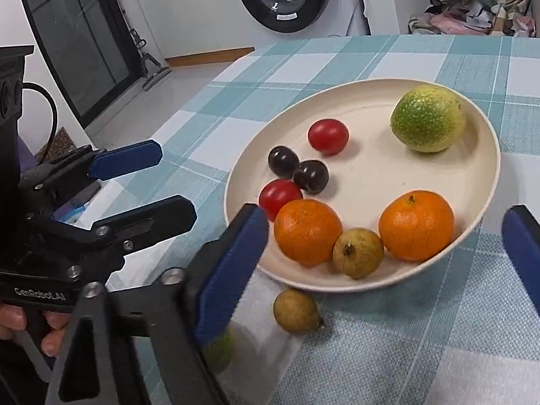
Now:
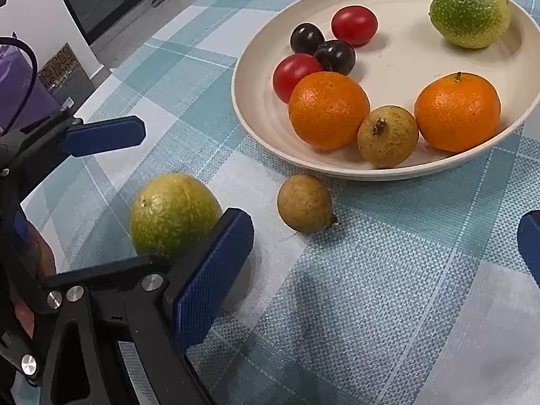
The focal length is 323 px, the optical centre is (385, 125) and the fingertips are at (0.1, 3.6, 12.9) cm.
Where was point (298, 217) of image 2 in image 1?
[291, 324]
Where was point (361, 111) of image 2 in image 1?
[333, 233]
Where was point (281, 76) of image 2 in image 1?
[265, 200]
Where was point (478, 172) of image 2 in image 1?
[440, 272]
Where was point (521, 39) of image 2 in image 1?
[477, 137]
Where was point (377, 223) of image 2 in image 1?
[357, 322]
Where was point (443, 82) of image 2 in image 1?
[399, 203]
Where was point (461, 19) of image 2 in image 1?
[417, 132]
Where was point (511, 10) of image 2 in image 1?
[466, 111]
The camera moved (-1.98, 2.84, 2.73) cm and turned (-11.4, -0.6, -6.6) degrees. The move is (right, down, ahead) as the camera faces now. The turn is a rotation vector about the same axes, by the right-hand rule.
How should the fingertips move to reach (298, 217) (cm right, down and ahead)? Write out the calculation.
Match in image 1: (291, 324)
Lens distortion: too large to triangulate
Depth ~ 12.5 cm
Right of the camera ~ -3.5 cm
Down from the camera ~ 3.8 cm
Offset = (right, down, depth) - fingertips = (-3.5, 3.8, 12.5) - (0.1, 3.6, 12.9) = (-3.6, 0.2, -0.4) cm
Between the fingers? maybe
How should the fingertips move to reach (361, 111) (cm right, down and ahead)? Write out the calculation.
Match in image 1: (333, 233)
Lens distortion: too large to triangulate
Depth ~ 15.1 cm
Right of the camera = (x - centre x) * depth / focal length = (361 - 385) * 15.1 / 323 = -1.1 cm
Down from the camera = (y - centre y) * depth / focal length = (111 - 125) * 15.1 / 323 = -0.7 cm
Offset = (right, down, depth) - fingertips = (-1.1, -0.7, 15.1) - (0.1, 3.6, 12.9) = (-1.2, -4.3, 2.2) cm
Between the fingers? no
